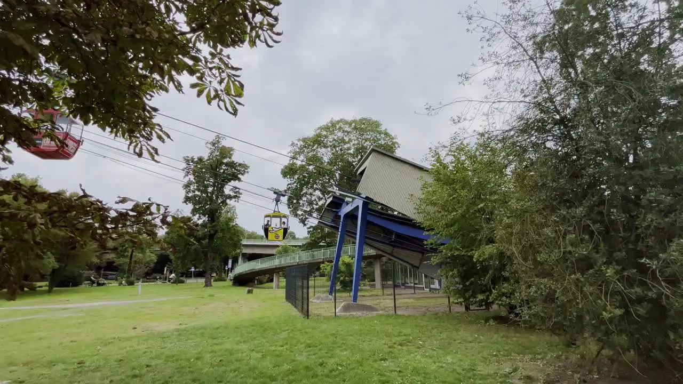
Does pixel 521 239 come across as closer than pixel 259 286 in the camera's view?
Yes

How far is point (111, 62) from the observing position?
2.00 metres

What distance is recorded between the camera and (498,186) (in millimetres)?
5613

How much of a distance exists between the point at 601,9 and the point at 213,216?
125 ft

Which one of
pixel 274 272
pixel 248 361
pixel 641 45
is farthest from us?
pixel 274 272

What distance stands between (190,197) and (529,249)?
1477 inches

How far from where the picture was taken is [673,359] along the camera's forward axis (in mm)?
4332

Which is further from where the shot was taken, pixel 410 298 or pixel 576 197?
pixel 410 298

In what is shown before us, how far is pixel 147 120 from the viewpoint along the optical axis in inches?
109

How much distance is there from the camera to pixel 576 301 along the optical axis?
411 centimetres

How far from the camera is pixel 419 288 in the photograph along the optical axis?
95.6 ft

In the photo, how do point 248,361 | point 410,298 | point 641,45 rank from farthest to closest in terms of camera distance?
point 410,298
point 248,361
point 641,45

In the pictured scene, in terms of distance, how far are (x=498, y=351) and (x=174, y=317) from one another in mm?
11036

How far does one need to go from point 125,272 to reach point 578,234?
172 feet

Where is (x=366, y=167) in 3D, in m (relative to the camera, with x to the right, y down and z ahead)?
(1.14, -1.09, 16.09)

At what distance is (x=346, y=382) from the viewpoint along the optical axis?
5031 millimetres

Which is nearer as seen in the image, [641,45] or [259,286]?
[641,45]

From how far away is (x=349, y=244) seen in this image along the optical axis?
3406 cm

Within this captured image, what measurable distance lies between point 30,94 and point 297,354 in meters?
5.78

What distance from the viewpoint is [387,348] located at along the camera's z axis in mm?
7051

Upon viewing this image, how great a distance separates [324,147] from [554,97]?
26.6 m

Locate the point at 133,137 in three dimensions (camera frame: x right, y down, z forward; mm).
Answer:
(-1719, -447, 2951)

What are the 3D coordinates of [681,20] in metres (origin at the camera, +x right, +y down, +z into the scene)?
(3.67, -1.85, 3.86)
